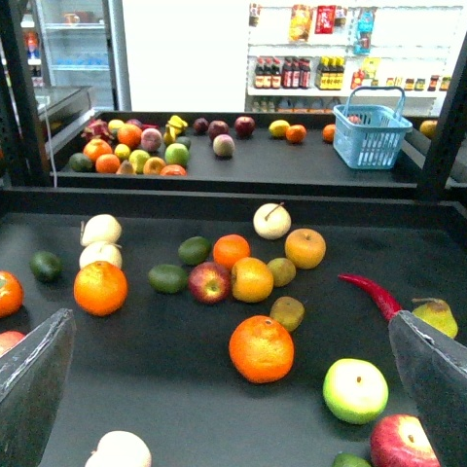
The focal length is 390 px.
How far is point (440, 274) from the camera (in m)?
0.832
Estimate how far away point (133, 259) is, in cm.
88.1
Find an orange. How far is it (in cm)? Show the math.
Pixel: (261, 347)
Opposite edges: (238, 326), (286, 374)
Apparent span = √((286 − 238)² + (374 − 326)²) = 68 px
True span ≈ 9.8 cm
Depth = focal length × true span ÷ apparent span = 390 × 9.8 ÷ 68 = 56.2 cm
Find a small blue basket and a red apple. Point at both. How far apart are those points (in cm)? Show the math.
Small blue basket: pixel (369, 143), depth ≈ 139.1 cm
Red apple: pixel (209, 277), depth ≈ 72.2 cm
Gap in the image plane ≈ 72.8 cm
Depth gap = 139.1 − 72.2 = 66.9 cm
Total distance = √(gap in the image plane² + depth gap²) = √(72.8² + 66.9²) = 98.9 cm
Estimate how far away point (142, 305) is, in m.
0.744
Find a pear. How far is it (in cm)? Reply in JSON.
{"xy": [434, 311], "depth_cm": 64.2}
